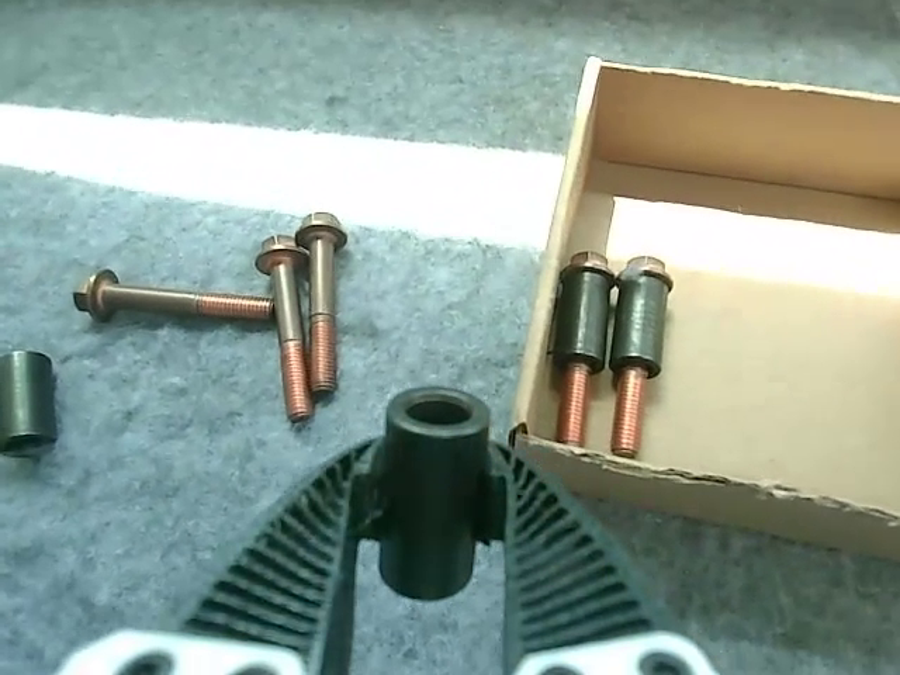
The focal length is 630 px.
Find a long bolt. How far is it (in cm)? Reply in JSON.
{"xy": [101, 296], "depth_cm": 24.1}
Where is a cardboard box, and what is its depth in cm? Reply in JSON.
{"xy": [761, 186], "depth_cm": 26.9}
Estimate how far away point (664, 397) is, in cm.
22.5
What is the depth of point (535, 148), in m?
0.29
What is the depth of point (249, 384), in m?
0.23
